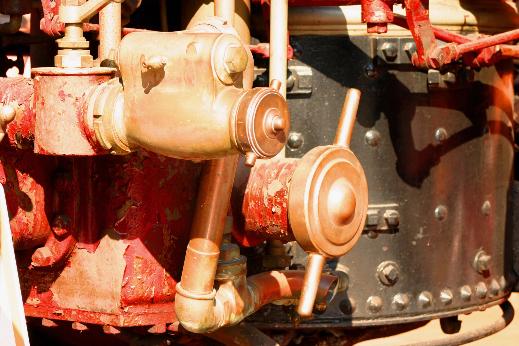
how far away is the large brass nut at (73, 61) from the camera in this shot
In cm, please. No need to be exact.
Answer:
131 cm
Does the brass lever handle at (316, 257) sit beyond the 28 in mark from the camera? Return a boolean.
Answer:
true
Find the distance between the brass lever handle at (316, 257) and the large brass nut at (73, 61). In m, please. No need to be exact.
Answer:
0.42 m
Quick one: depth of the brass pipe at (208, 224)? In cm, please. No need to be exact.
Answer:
137 cm
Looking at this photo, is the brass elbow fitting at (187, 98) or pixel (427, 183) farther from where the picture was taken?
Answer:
pixel (427, 183)
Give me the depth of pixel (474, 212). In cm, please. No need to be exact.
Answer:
184 cm
